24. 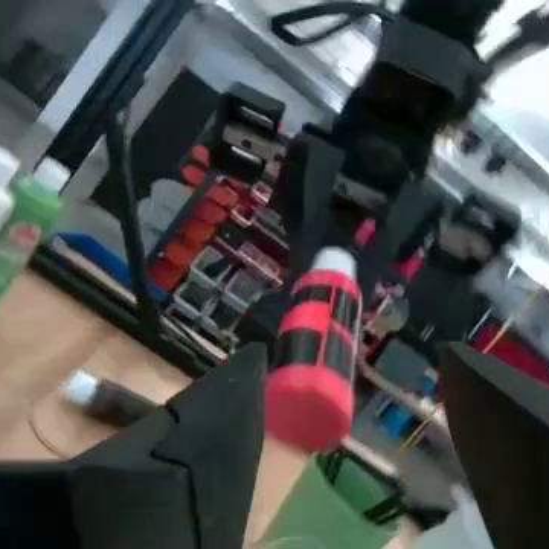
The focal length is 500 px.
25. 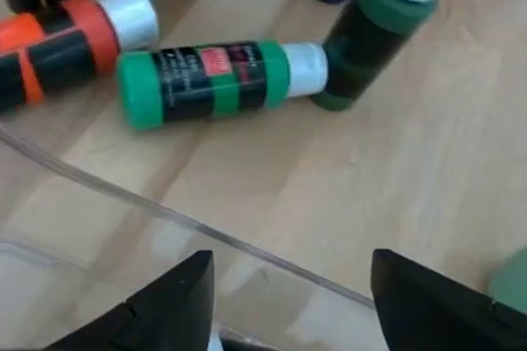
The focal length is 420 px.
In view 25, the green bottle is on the right.
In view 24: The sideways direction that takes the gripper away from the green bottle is right.
